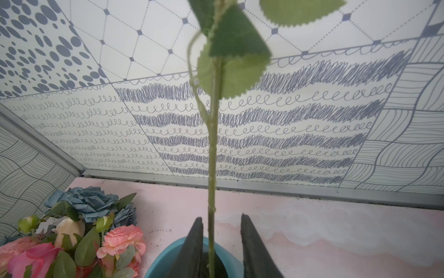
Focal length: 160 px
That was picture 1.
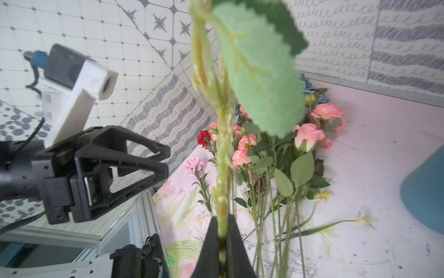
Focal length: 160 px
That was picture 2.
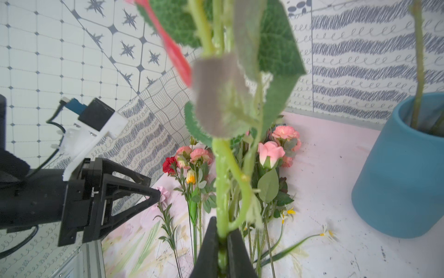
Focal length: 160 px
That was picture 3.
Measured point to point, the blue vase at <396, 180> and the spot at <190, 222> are 16.0 in apart.
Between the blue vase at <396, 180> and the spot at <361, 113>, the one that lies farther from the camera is the spot at <361, 113>.
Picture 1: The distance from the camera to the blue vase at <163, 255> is 4.5 in.
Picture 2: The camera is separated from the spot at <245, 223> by 15.8 in.
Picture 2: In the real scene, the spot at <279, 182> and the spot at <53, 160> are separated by 13.5 in, point to point.
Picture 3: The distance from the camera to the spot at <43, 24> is 14.0 in.
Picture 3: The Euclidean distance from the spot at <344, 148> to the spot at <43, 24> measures 30.2 in.
